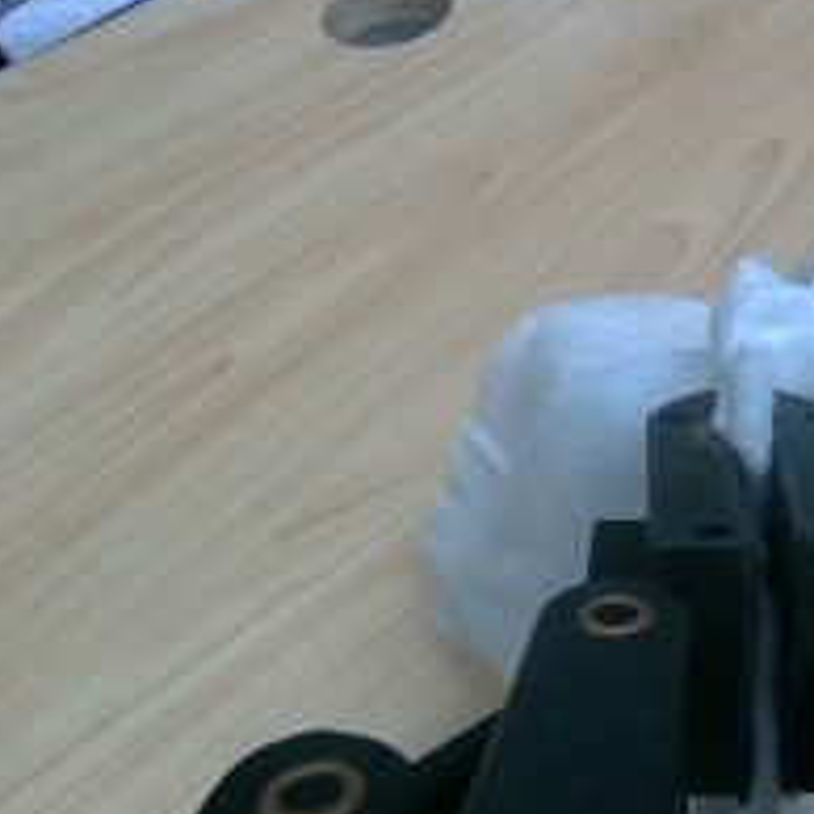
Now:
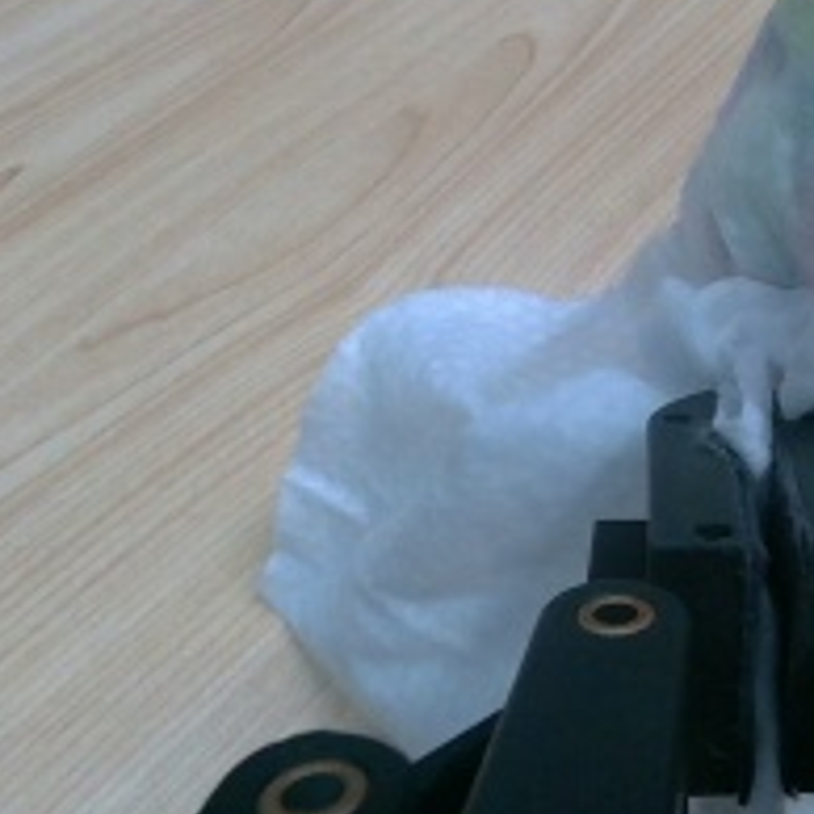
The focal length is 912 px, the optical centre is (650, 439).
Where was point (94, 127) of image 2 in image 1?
[292, 318]
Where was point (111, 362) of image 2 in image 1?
[301, 553]
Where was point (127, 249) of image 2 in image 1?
[318, 440]
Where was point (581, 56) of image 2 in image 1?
[728, 245]
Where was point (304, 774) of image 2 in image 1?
on the gripper
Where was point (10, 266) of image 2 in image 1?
[220, 454]
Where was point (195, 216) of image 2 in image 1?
[376, 408]
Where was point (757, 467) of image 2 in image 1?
on the gripper
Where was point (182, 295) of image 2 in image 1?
[363, 488]
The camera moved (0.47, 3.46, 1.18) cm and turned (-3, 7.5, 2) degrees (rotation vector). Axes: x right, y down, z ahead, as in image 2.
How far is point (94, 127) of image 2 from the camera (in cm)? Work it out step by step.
Match in image 1: (292, 318)
Lens distortion: small
Corrected for the turn = (292, 318) rotated by (3, -7.5, -2) degrees = (137, 275)
Shift in y = 275 - 127 = 148 px
Pixels from centre = 275 - 439 = -164 px
Depth = (focal length × move down - pixels from centre × move ahead) / shift = (912 × 3.46 - (-164) × 1.18) / 148 = (3155.52 - (-193.52)) / 148 = 3349.04 / 148 = 22.6 cm
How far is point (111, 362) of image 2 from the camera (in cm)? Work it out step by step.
Match in image 1: (301, 553)
Lens distortion: small
Corrected for the turn = (301, 553) rotated by (3, -7.5, -2) degrees = (162, 525)
Shift in y = 525 - 362 = 163 px
Pixels from centre = 525 - 439 = 86 px
Depth = (focal length × move down - pixels from centre × move ahead) / shift = (912 × 3.46 - 86 × 1.18) / 163 = (3155.52 - 101.48) / 163 = 3054.04 / 163 = 18.7 cm
